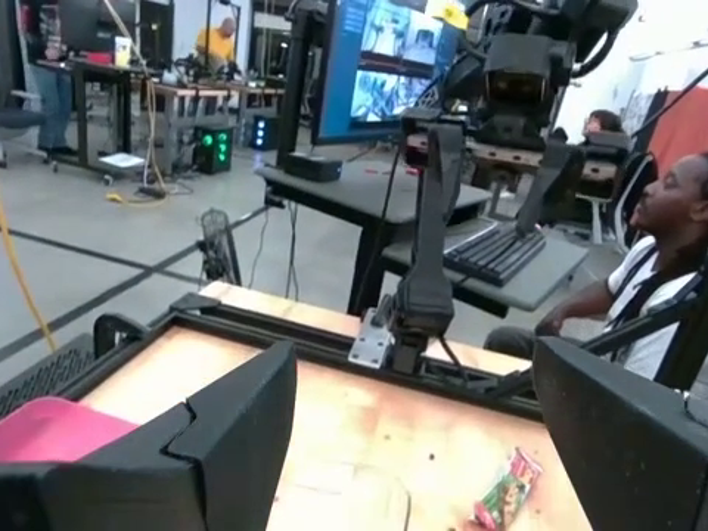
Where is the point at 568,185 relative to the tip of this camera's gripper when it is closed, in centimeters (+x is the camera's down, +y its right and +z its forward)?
(-8.2, 15.2, 25.5)

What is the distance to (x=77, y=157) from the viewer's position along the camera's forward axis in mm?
4226

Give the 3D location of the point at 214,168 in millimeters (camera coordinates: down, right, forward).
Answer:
(-995, -1434, 4979)

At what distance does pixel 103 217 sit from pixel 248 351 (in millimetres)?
3147

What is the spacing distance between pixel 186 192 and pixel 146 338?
3.815 m

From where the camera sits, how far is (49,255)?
8.934ft

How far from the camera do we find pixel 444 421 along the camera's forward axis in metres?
0.646

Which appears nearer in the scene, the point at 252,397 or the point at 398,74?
the point at 252,397

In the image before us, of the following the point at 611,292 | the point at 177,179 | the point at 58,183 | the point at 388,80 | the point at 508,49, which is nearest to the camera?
the point at 508,49

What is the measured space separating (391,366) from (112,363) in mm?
379

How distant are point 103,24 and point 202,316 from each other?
12.890 feet

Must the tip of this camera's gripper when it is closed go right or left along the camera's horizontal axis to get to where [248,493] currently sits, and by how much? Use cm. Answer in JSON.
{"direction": "left", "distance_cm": 3.0}

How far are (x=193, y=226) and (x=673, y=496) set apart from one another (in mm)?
3685

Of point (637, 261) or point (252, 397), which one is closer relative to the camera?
point (252, 397)

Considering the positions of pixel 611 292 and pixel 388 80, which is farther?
pixel 611 292

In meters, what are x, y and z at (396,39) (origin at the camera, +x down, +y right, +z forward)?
(-0.576, 0.107, 1.213)

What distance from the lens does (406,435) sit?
0.604 meters

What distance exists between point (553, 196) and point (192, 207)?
152.89 inches

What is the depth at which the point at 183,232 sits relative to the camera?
340.3cm

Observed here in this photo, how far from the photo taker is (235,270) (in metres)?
2.172

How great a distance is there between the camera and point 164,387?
60.9 centimetres

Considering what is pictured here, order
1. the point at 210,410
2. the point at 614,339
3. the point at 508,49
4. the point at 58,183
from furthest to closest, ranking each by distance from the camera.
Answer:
the point at 58,183 → the point at 614,339 → the point at 508,49 → the point at 210,410

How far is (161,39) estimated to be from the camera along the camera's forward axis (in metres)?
4.468

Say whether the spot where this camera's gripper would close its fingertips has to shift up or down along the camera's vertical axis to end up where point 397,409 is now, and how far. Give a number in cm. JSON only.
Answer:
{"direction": "down", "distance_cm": 17.8}

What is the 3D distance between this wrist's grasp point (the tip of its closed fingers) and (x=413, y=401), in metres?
0.595

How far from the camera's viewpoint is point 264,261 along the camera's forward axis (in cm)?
309.0

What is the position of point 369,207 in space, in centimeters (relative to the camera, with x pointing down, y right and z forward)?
(-13.3, 3.6, 109.5)
